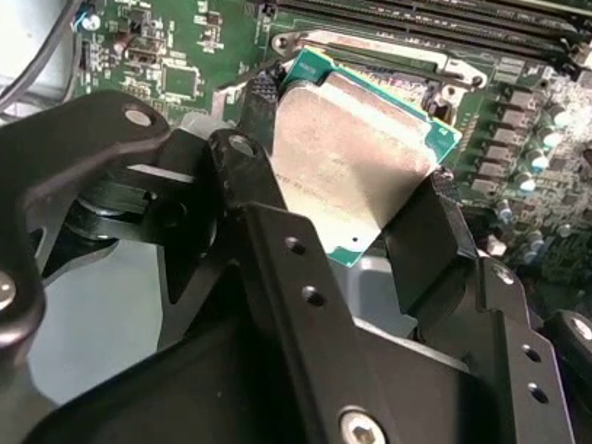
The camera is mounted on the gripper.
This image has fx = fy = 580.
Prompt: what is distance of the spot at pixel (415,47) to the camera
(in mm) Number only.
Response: 259

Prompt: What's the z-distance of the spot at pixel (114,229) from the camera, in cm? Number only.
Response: 11.0

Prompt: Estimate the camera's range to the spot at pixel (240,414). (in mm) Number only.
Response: 69

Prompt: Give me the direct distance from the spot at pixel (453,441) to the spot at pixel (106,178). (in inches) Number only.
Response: 2.8

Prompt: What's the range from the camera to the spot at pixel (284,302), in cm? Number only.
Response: 7.7

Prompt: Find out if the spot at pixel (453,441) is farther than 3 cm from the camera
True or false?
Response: True

